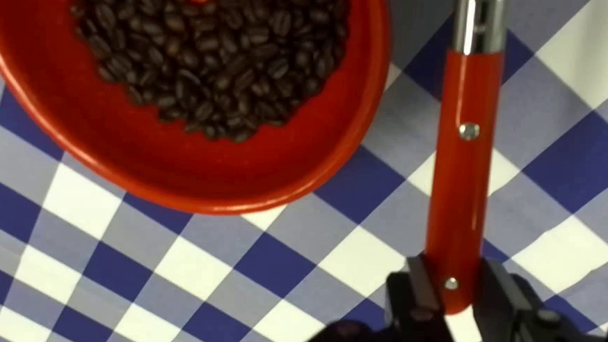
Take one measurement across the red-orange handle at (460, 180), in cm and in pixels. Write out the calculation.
Actual size ≈ 1.6 cm
Opposite edges: (433, 178), (488, 184)
Apparent size = √((488 − 433)² + (184 − 178)²) = 55 px
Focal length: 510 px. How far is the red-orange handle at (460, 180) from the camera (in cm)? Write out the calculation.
Distance = focal length × actual size ÷ apparent size = 510 × 1.6 ÷ 55 = 14.8 cm
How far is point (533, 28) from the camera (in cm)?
22.1
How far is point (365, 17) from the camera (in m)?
0.196
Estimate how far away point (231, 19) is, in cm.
23.1
